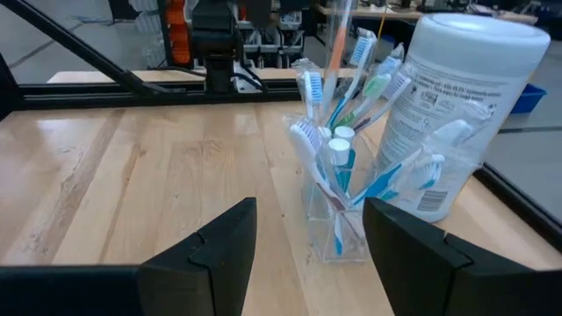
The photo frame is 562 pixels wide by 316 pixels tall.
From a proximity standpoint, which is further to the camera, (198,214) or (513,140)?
(513,140)

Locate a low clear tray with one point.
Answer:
(338, 232)

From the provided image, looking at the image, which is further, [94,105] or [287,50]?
[287,50]

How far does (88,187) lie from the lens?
0.355 meters

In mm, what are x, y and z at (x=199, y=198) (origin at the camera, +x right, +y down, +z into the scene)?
(-103, 49, 353)

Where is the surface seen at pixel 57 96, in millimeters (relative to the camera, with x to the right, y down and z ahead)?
(-401, -113, 500)

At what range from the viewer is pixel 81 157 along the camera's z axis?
39.9cm

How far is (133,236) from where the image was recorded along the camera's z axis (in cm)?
30.2

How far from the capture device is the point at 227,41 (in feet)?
1.585

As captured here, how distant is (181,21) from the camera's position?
92.02 inches

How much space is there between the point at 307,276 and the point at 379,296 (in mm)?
69

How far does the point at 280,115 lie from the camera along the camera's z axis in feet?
1.764

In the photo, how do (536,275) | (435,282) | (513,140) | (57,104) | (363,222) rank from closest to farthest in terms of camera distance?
(536,275), (435,282), (363,222), (57,104), (513,140)

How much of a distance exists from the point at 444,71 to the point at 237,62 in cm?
43.0

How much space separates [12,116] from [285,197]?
19.18 inches

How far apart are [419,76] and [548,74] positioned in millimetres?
4724

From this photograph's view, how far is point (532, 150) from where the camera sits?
6.886ft

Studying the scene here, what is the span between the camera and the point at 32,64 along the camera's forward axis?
2758mm
